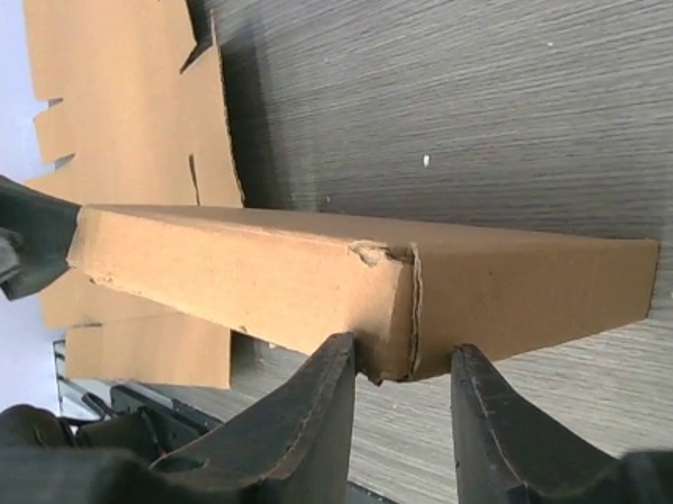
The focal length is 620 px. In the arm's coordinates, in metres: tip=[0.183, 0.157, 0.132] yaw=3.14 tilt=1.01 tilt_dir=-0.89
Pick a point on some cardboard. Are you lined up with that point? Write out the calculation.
Cardboard: pixel (288, 277)
Going straight down, the gripper lands at: (402, 350)
Offset right in the image: about -0.032 m
Offset up in the image: about 0.016 m
Image right, in the arm's axes = (cos(yaw), sin(yaw)) = (cos(3.14), sin(3.14)) = (-1.000, 0.002)
Image up, in the arm's axes = (-sin(yaw), cos(yaw)) = (-0.002, -1.000)
Move = offset right * image right + offset up * image up = -0.032 * (-1.000, 0.002) + 0.016 * (-0.002, -1.000) = (0.032, -0.016) m
New position = tip + move = (0.183, 0.157) + (0.032, -0.016) = (0.215, 0.141) m
Length of the move = sqrt(0.032^2 + (-0.016)^2) = 0.036 m
Lined up (within 0.02 m)? 0.036 >= 0.02, so no
